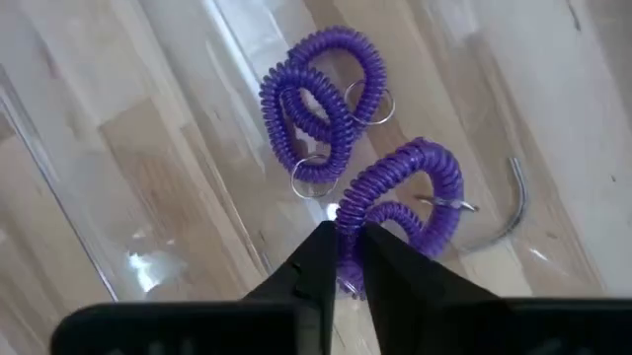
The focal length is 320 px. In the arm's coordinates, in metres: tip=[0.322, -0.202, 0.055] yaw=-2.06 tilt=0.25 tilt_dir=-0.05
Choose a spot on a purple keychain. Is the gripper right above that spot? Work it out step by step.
Purple keychain: at (410, 192)
Spot straight below the gripper: (349, 233)
Gap right in the picture ≈ 0.029 m
Gap up in the picture ≈ 0.005 m
Picture right, in the arm's axes = (cos(yaw), sin(yaw)) = (cos(-2.06), sin(-2.06)) = (-0.470, -0.883)
Picture up, in the arm's axes = (-sin(yaw), cos(yaw)) = (0.883, -0.470)
Move = gap right · picture right + gap up · picture up = 0.029 · (-0.470, -0.883) + 0.005 · (0.883, -0.470) = (-0.009, -0.028) m
Target = tip + move = (0.322, -0.202) + (-0.009, -0.028) = (0.313, -0.230) m
Length of the move = √((-0.009)² + (-0.028)²) = 0.029 m
Lined up (within 0.02 m)? 0.029 ≥ 0.02, so no
